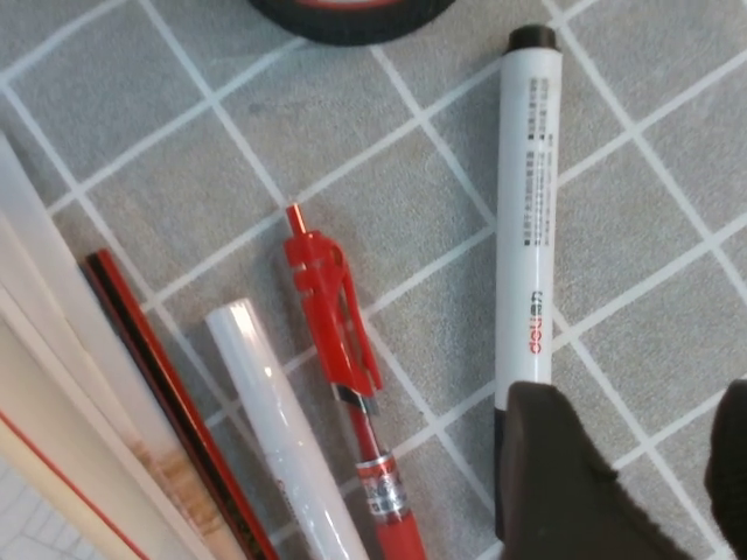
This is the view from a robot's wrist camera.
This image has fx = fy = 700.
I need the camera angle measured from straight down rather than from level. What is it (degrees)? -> 1
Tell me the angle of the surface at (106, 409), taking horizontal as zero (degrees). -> 58
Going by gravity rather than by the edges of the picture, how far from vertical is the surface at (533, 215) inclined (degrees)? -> 83
